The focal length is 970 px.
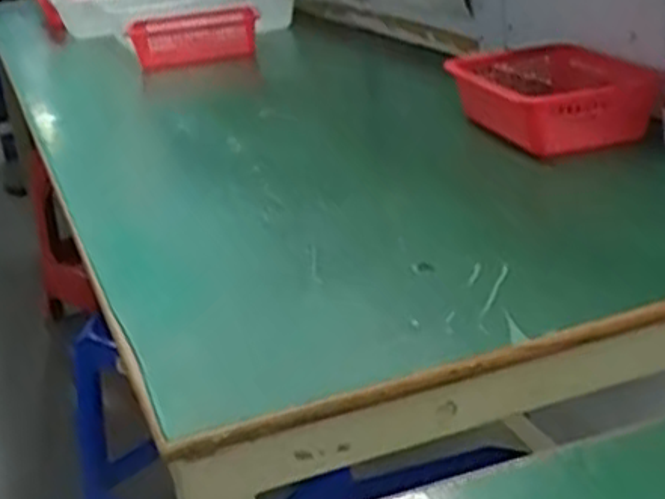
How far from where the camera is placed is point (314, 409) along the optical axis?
527 millimetres

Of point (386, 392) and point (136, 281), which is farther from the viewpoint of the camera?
point (136, 281)

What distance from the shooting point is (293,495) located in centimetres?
55.5

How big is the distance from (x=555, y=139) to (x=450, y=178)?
0.11 meters

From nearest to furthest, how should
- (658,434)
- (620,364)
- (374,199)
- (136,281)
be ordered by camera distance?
(658,434), (620,364), (136,281), (374,199)

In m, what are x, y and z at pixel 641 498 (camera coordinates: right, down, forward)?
(0.139, 0.112, 0.439)

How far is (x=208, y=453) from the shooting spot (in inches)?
20.07

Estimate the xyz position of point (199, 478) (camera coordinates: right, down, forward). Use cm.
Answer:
(-7.2, 12.4, 51.9)

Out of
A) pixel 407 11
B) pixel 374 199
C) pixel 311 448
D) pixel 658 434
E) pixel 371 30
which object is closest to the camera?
pixel 658 434

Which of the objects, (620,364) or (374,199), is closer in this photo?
(620,364)

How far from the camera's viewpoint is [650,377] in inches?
25.01

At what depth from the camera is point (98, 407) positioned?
1401mm

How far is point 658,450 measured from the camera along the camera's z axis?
0.47 meters

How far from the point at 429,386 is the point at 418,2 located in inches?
37.97

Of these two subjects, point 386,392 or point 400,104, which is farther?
point 400,104

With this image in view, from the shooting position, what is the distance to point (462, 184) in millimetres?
874

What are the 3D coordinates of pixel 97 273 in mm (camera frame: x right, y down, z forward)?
(-171, 18, 696)

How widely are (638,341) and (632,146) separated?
0.42m

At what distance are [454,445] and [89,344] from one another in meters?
0.81

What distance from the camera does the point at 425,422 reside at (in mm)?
570

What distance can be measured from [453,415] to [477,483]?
0.12 m

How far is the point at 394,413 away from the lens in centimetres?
55.7

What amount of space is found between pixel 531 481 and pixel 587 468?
2.9 centimetres
